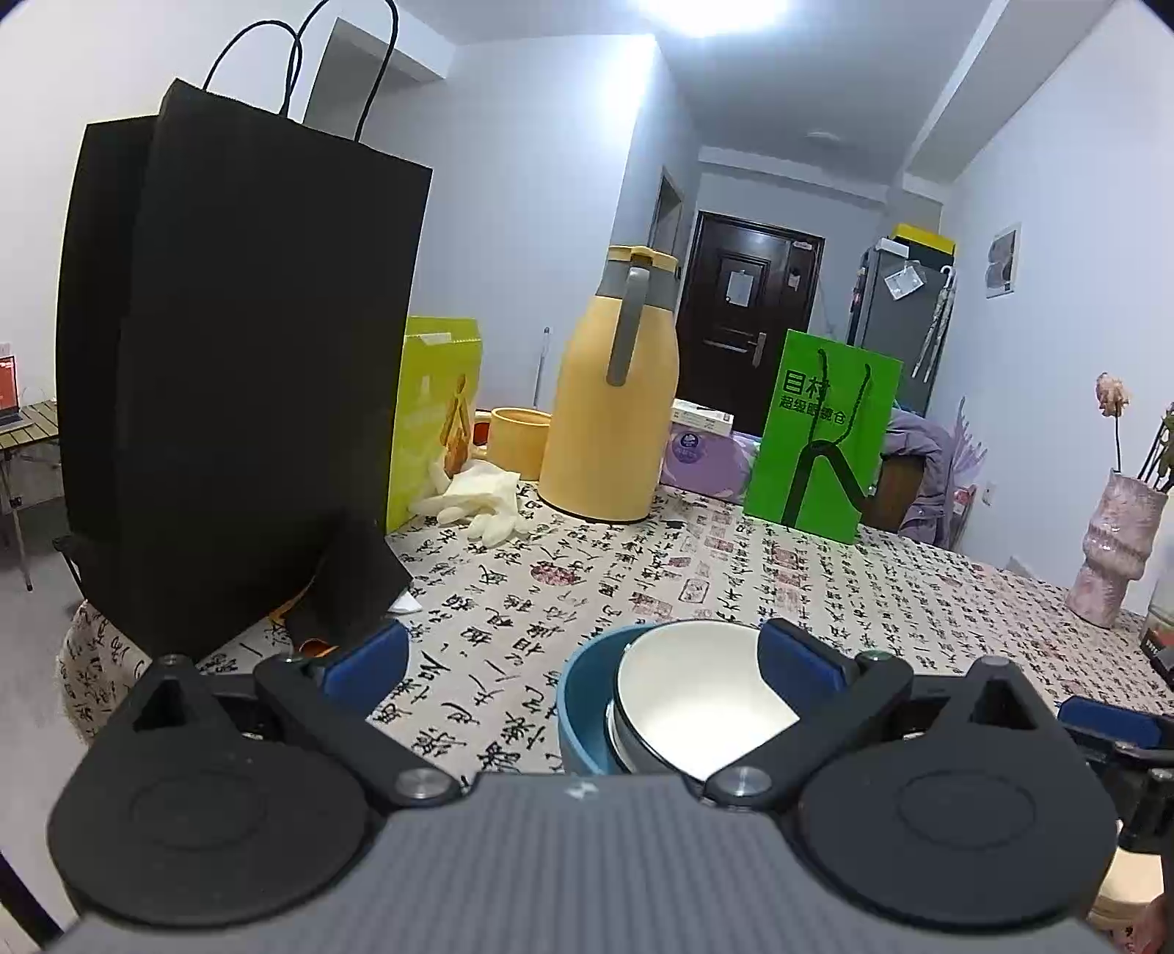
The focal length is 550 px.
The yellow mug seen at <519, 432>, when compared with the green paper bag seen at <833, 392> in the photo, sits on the left.
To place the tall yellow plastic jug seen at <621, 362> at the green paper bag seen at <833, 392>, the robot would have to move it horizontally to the right in the image.
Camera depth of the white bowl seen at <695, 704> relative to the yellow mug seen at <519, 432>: closer.
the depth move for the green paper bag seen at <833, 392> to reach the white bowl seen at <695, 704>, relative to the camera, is closer
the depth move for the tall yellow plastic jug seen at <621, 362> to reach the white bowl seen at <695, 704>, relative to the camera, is closer
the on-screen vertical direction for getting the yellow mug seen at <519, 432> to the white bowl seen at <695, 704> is down
